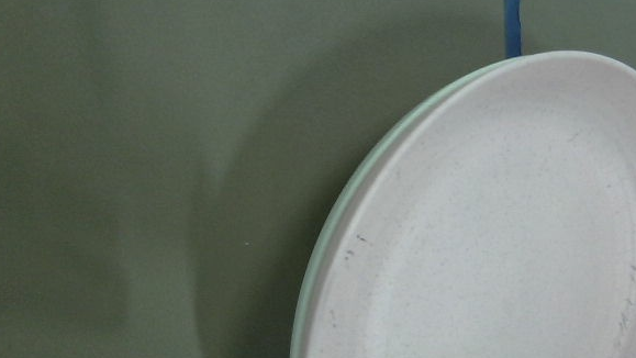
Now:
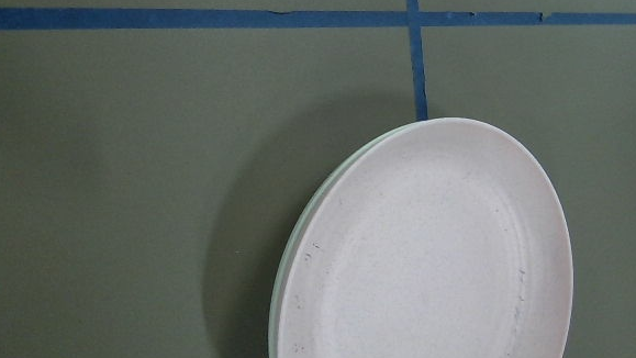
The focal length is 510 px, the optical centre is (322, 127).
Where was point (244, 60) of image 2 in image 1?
out of view
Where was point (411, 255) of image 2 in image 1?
[493, 248]
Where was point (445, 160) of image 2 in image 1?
[549, 116]
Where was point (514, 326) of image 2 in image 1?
[619, 339]
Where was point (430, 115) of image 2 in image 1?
[525, 50]
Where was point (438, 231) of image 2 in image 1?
[531, 214]
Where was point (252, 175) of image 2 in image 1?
[269, 132]
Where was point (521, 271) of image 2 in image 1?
[633, 268]
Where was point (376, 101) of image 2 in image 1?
[450, 28]
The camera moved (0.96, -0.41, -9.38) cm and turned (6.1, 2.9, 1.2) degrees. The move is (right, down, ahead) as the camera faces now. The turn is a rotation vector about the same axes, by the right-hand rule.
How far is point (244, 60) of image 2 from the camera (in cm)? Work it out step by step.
Same point in image 1: out of view, so can't triangulate
Depth ~ 28.0 cm
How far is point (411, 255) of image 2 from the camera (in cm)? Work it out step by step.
Same point in image 1: (493, 248)
Lens distortion: small
Corrected for the turn = (493, 248) rotated by (-6.1, -2.9, -1.2) degrees = (473, 301)
Parallax in x = 473 - 411 = 62 px
Pixels from centre = 473 - 322 = 151 px
Depth = (focal length * move right - pixels from centre * move ahead) / parallax = (510 * 0.96 - 151 * (-9.38)) / 62 = (489.6 - (-1416.38)) / 62 = 1905.98 / 62 = 30.7 cm
